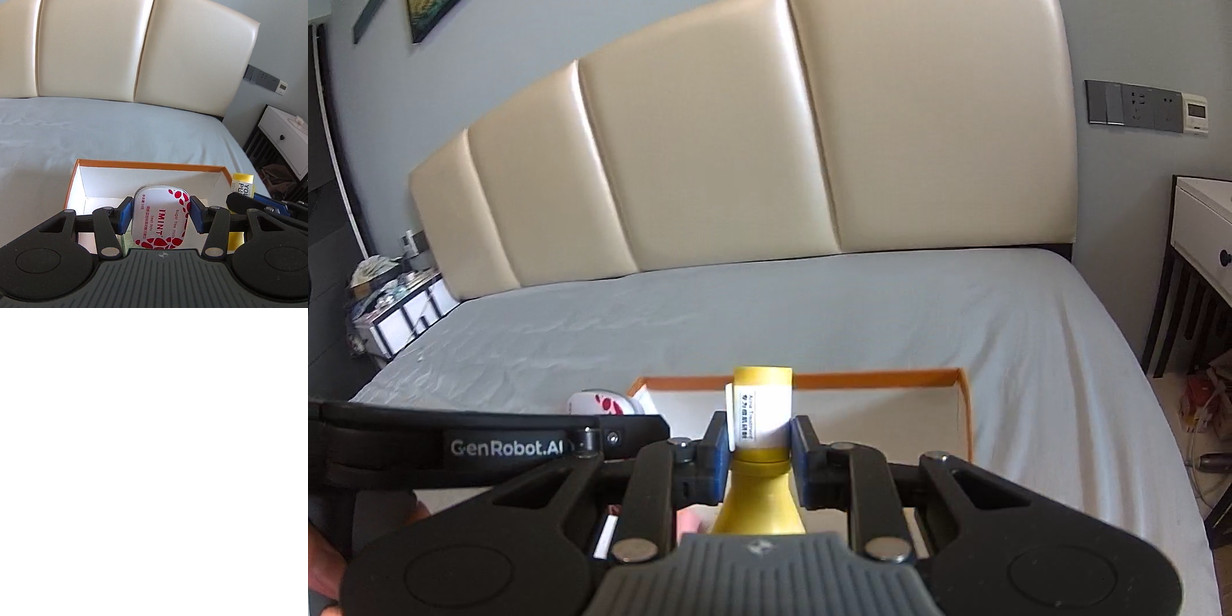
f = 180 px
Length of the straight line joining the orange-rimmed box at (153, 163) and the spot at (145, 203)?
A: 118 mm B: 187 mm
B
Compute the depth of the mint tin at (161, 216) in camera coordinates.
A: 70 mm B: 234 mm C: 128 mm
C
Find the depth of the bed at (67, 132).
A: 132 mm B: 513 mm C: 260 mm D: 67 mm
B
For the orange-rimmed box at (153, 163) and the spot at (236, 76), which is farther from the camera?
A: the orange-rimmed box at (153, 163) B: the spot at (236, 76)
B
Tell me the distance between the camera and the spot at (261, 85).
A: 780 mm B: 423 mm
A
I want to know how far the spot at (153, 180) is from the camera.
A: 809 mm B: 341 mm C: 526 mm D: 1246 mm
B
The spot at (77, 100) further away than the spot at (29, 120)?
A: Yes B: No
A
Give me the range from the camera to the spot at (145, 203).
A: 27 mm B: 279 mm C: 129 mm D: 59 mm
C
